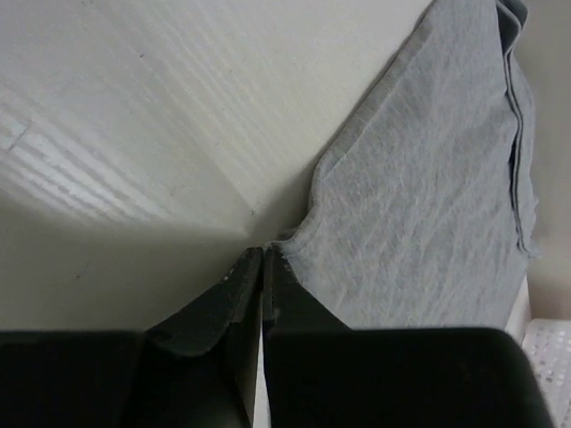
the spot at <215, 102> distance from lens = 13 cm
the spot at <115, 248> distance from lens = 11 cm
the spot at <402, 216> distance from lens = 23 cm
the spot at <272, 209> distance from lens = 16 cm
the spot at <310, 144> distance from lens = 17 cm
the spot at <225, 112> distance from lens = 13 cm
